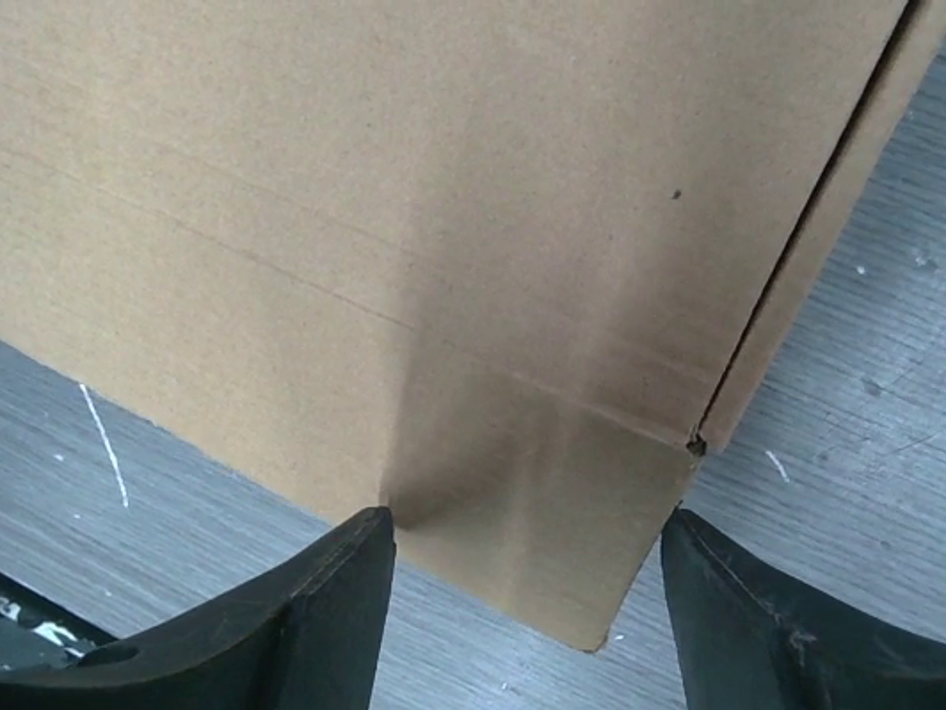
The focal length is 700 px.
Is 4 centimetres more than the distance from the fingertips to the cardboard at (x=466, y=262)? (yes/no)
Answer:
no
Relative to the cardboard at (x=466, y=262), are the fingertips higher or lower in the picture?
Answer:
lower
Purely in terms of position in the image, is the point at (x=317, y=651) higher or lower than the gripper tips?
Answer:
lower
